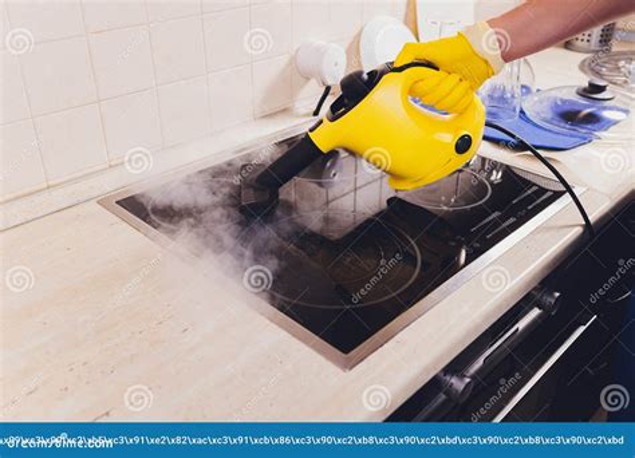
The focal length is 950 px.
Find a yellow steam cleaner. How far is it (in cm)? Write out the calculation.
Position in the image: (375, 137)
Endpoints: (241, 174), (482, 107)
Span in the image = sqrt((482 - 241)**2 + (174 - 107)**2) = 250 px
True span ~ 37.2 cm
Depth = focal length * true span / span in the image = 950 * 37.2 / 250 = 141.4 cm
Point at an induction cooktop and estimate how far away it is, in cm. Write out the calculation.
Position in the image: (346, 237)
Endpoints: (101, 201), (563, 205)
Span in the image = sqrt((563 - 101)**2 + (205 - 201)**2) = 462 px
True span ~ 70.7 cm
Depth = focal length * true span / span in the image = 950 * 70.7 / 462 = 145.4 cm
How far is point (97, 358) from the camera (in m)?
1.200
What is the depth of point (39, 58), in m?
1.430
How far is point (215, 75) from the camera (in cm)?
167.1
